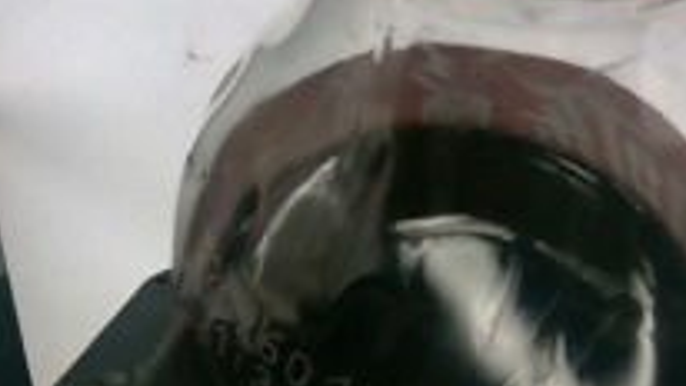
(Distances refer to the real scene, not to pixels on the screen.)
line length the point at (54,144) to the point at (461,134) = 8.9 inches.
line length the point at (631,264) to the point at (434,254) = 0.7 inches.
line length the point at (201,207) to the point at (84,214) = 6.9 inches.
